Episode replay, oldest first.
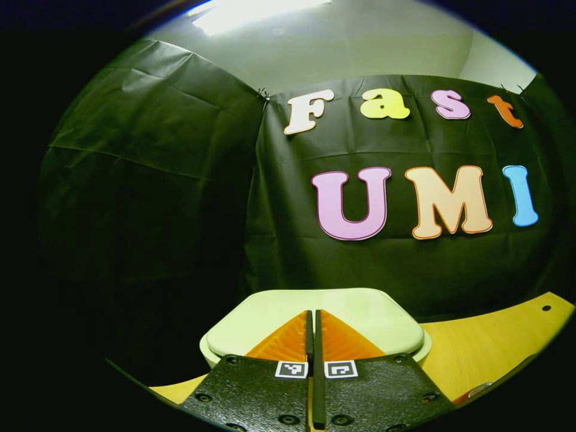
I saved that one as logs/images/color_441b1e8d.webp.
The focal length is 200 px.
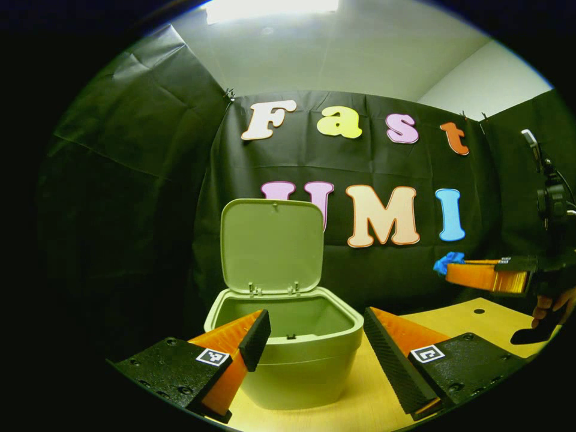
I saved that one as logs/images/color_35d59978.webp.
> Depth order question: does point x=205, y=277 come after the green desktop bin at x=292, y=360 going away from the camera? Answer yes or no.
Yes.
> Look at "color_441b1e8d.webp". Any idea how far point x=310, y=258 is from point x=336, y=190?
13 in.
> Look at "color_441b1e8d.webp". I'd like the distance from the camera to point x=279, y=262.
32 in.
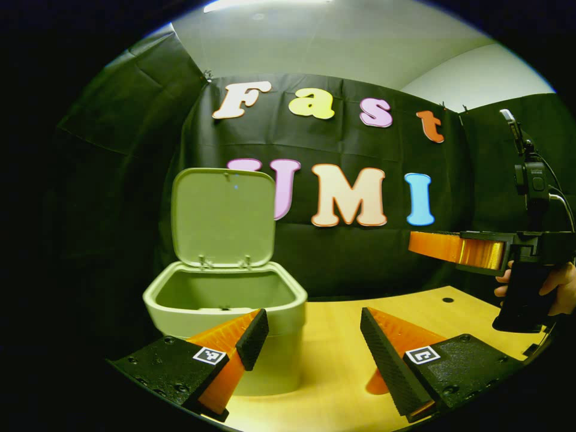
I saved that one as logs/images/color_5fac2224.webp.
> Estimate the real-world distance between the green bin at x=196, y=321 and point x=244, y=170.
11 in.
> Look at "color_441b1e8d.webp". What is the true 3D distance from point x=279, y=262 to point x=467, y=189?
33 in.
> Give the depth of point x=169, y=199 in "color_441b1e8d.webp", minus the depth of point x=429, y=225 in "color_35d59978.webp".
-6 in.
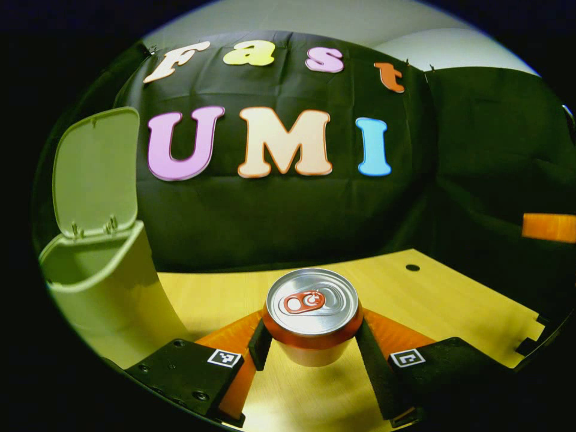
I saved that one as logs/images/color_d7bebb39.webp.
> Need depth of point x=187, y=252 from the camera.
25 in.
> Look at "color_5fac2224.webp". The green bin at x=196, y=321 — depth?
6 in.
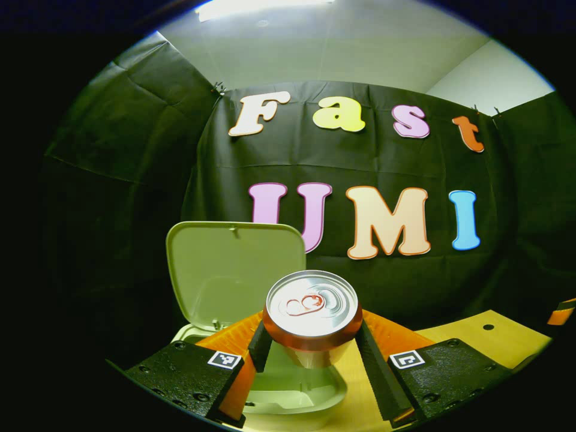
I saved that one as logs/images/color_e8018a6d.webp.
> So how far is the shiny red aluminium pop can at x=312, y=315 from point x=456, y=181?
34 in.
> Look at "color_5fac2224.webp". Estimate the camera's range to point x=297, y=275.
30 in.
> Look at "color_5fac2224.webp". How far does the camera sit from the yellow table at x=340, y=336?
15 in.
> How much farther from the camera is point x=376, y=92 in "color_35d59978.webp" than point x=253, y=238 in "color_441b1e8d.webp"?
28 in.
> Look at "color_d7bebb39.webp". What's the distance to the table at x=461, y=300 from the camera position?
11 in.
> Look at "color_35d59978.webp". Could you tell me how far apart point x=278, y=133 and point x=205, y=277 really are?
34 in.
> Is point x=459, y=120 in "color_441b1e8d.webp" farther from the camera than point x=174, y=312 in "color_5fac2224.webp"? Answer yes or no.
Yes.
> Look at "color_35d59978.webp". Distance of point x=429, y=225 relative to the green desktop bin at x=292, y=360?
32 in.
